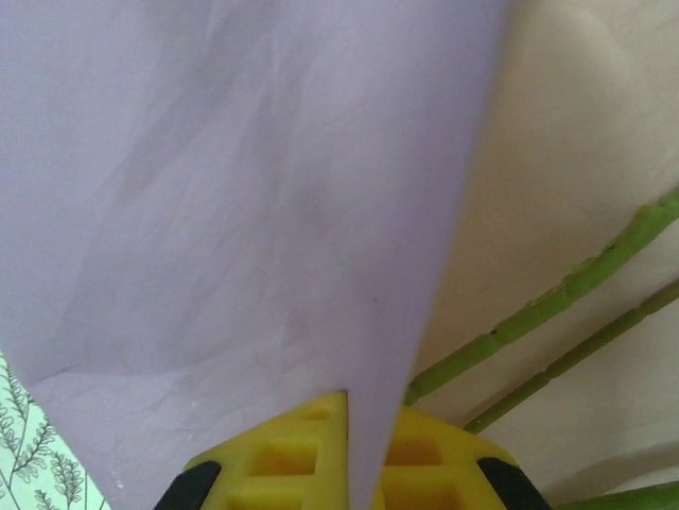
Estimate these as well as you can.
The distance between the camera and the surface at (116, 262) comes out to 11.5 cm.
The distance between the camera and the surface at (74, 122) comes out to 10.9 cm.
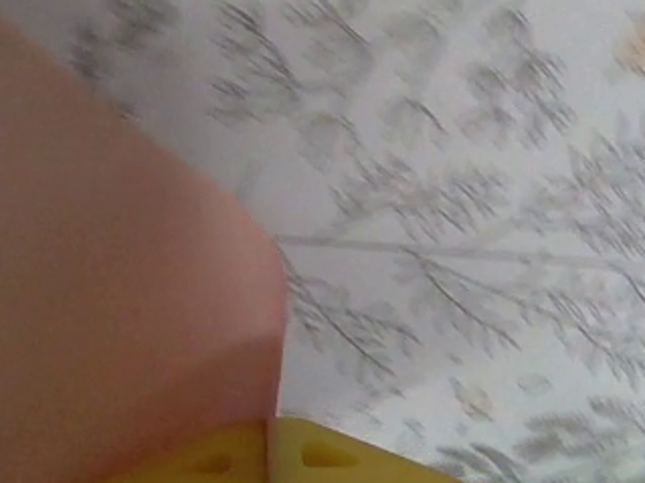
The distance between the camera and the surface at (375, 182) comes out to 22.3 cm.
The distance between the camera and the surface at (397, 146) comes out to 22.1 cm.
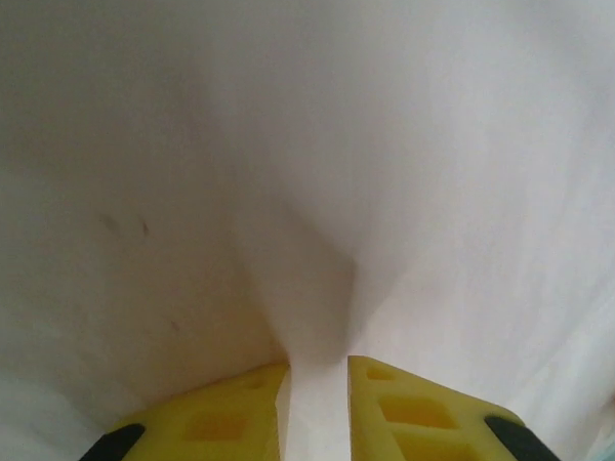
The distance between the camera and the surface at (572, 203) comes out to 11.9 cm.
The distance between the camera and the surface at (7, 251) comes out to 5.2 cm.
